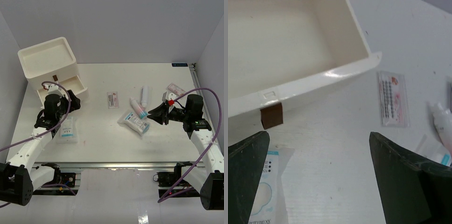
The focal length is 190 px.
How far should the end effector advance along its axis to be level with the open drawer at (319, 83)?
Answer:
2.1 inches.
